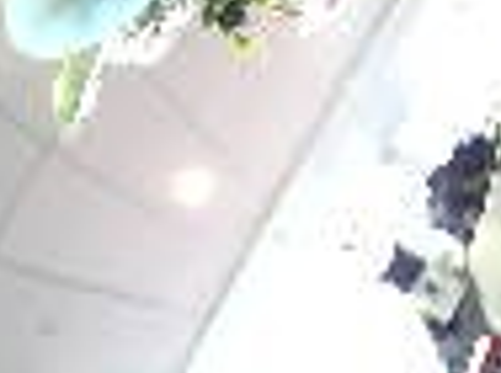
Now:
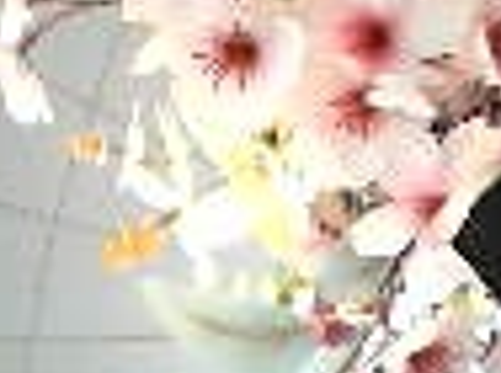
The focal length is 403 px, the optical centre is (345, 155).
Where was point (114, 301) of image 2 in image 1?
[78, 242]
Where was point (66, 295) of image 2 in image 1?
[34, 223]
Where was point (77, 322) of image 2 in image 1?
[35, 252]
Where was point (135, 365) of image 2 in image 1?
[77, 311]
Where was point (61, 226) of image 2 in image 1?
[52, 152]
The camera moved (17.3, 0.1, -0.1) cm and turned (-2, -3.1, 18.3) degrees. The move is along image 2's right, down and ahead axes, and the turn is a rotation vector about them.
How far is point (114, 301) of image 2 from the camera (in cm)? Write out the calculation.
Same point in image 1: (78, 242)
Lens distortion: too large to triangulate
Estimated depth: about 207.7 cm
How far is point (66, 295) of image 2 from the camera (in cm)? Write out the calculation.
Same point in image 1: (34, 223)
Lens distortion: too large to triangulate
Estimated depth: about 178.4 cm
